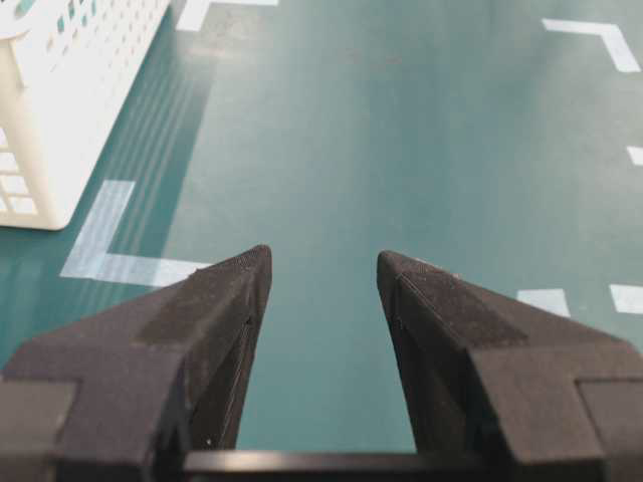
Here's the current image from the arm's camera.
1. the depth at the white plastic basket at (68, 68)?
12 in
